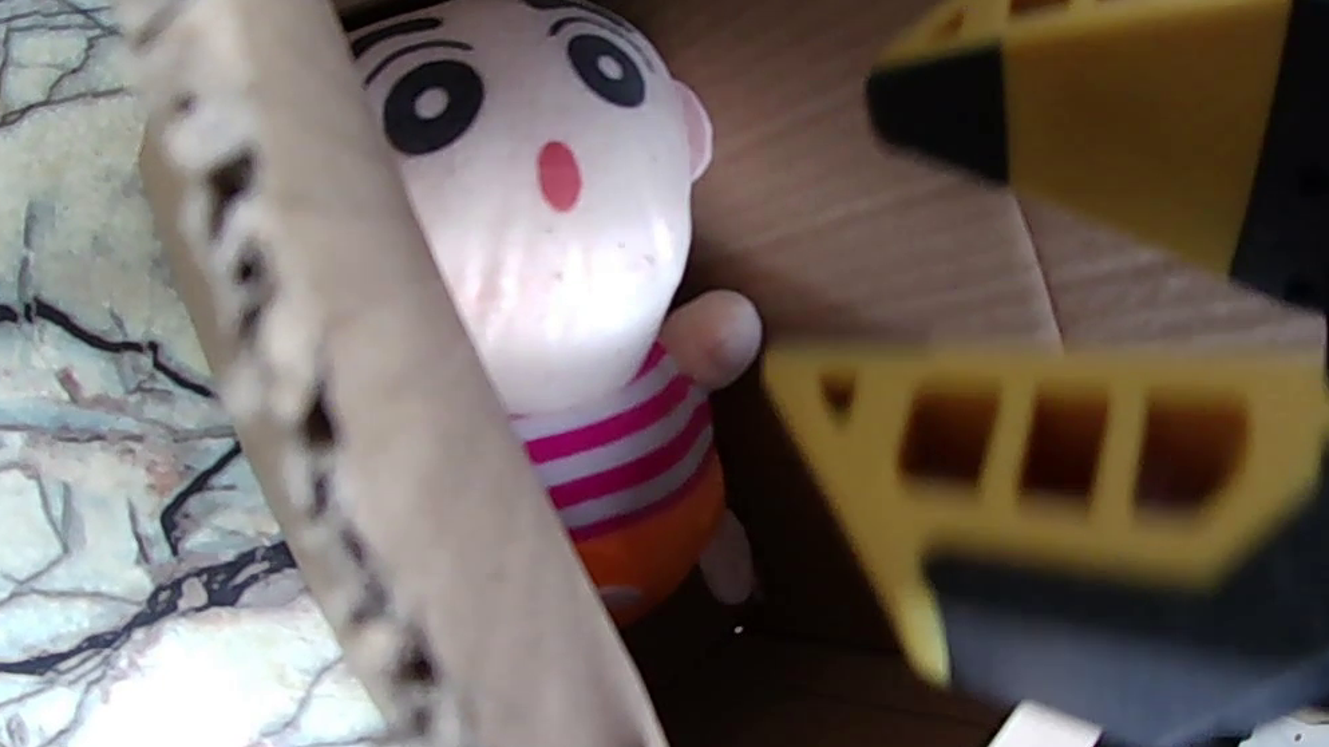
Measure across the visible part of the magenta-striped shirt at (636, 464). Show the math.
True size ≈ 2.9 cm
Opposite edges: (604, 401), (659, 508)
Apparent size = sqrt((659 - 604)^2 + (508 - 401)^2) = 120 px
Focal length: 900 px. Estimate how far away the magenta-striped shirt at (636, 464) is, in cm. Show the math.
Distance = focal length * true size / apparent size = 900 * 2.9 / 120 = 21.8 cm
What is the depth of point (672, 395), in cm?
21.6
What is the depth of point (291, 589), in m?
0.238
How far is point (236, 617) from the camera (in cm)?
22.6
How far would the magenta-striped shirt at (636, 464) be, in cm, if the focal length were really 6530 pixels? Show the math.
Distance = focal length * true size / apparent size = 6530 * 2.9 / 120 = 157.8 cm
